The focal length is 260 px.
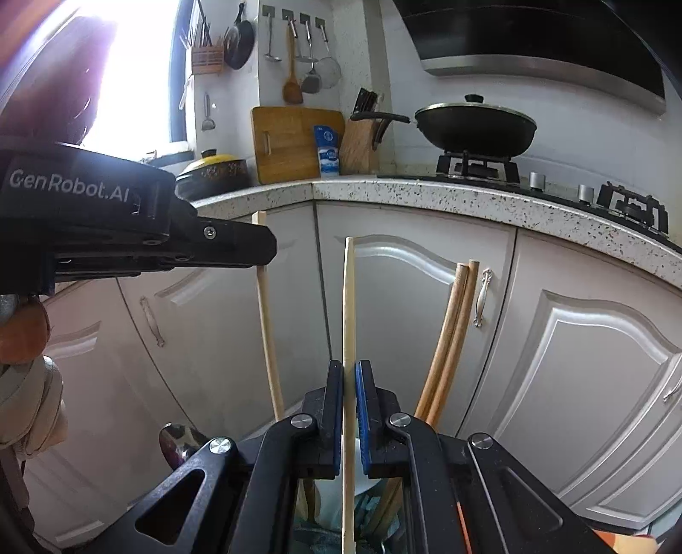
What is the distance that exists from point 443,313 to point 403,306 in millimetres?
92

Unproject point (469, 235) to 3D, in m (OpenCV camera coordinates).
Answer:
(0.203, -0.108, 0.377)

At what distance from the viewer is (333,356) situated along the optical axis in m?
0.836

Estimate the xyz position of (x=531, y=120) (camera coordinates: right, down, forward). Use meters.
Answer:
(0.419, -0.405, 0.363)

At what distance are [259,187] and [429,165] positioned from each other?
0.657m

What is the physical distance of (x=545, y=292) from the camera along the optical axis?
1.046ft

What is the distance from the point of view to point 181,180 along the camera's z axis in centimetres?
62.7

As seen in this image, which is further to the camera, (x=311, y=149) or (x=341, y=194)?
(x=311, y=149)

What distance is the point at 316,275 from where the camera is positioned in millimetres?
692

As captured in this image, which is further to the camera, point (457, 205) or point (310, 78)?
point (310, 78)

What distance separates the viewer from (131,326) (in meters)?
0.373

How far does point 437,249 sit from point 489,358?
0.227 metres

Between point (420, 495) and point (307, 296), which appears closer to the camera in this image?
point (420, 495)

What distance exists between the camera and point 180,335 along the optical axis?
45.7 cm

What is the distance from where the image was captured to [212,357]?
0.529m

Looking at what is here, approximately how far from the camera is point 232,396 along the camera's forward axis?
601 mm

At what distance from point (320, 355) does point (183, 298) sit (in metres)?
0.473

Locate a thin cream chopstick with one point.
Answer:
[348,298]
